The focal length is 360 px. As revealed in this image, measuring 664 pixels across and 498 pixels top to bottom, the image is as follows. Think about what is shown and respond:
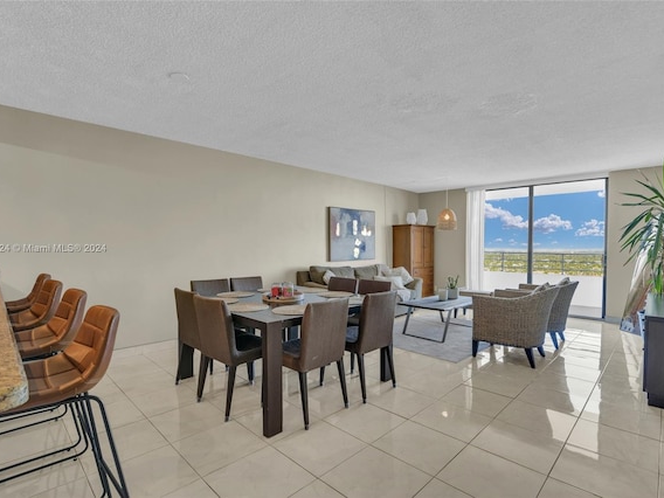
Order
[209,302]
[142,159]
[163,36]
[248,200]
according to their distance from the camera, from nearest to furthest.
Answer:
[163,36], [209,302], [142,159], [248,200]

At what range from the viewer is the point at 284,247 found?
5619 mm

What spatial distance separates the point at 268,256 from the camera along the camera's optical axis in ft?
17.6

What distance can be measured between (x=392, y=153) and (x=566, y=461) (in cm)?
378

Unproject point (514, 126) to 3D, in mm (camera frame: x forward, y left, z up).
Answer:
(3715, -1894, 1265)

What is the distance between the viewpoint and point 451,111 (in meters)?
3.31

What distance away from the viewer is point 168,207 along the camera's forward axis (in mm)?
4286

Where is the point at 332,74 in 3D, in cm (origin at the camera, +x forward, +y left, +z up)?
(261, 0, 127)

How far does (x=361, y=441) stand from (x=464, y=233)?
20.4ft

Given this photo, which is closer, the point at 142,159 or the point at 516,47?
the point at 516,47

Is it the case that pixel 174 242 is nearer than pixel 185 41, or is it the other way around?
pixel 185 41

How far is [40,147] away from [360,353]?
11.7 ft

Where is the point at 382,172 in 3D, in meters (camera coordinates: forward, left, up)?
(6.09, -0.86, 1.30)

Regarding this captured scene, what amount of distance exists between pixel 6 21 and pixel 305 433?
9.97 feet

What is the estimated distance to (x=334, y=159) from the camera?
5227mm

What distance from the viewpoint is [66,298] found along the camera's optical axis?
2.25 metres

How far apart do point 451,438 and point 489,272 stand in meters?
6.94

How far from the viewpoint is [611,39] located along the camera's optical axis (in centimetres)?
212

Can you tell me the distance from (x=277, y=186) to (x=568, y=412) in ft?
14.4

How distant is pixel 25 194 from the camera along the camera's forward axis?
11.0 ft

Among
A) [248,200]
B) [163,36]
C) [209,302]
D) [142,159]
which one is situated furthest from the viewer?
[248,200]

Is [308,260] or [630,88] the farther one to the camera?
[308,260]

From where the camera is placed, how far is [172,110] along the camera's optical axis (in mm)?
3317
